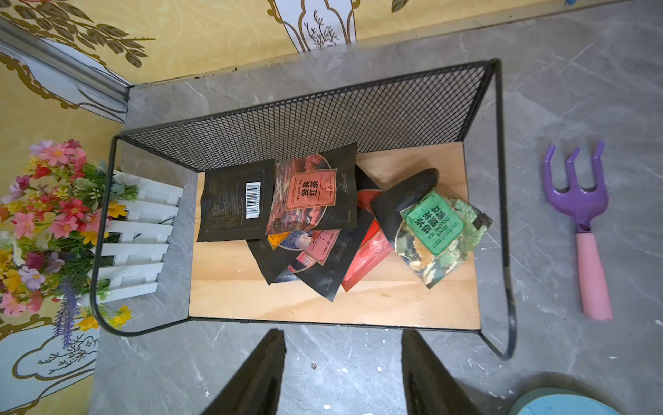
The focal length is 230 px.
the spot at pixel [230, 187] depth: 26.1 cm
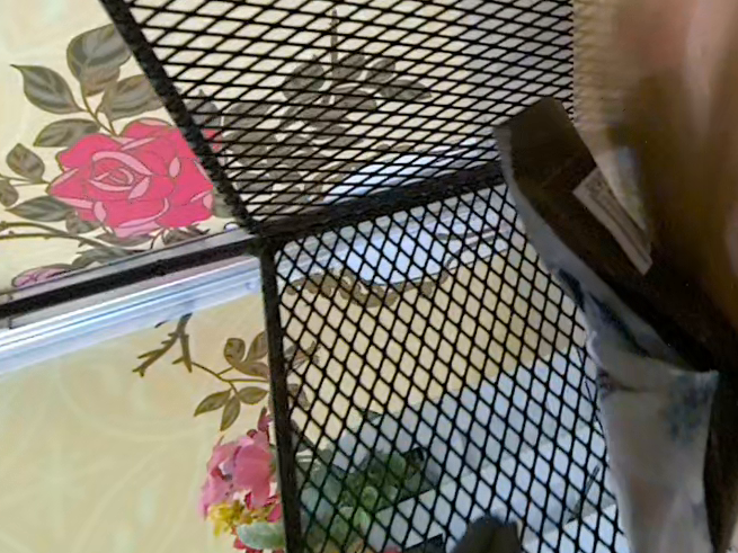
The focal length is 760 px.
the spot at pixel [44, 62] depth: 52.8 cm
